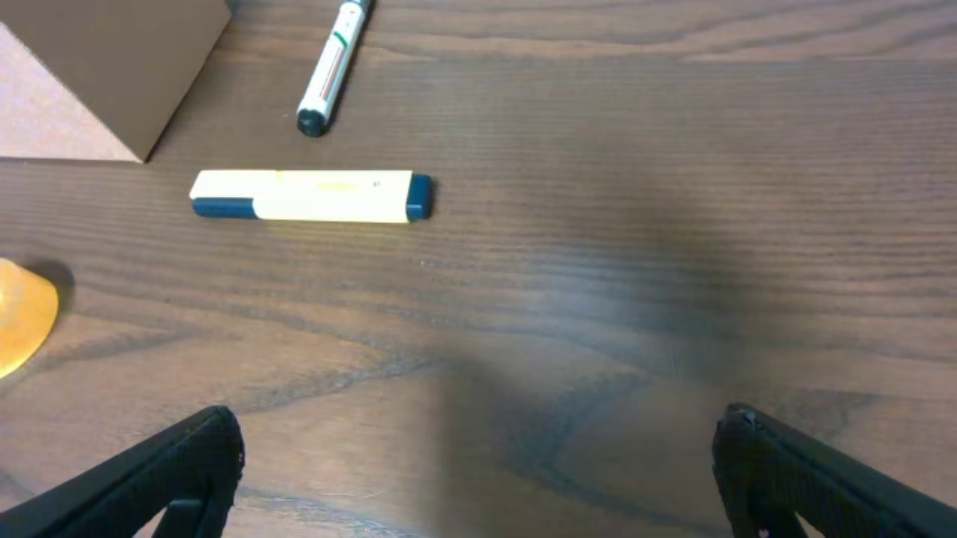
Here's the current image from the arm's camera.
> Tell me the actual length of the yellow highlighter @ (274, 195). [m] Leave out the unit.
0.117
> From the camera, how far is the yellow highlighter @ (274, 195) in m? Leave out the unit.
0.228
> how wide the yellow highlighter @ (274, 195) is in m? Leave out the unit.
0.024
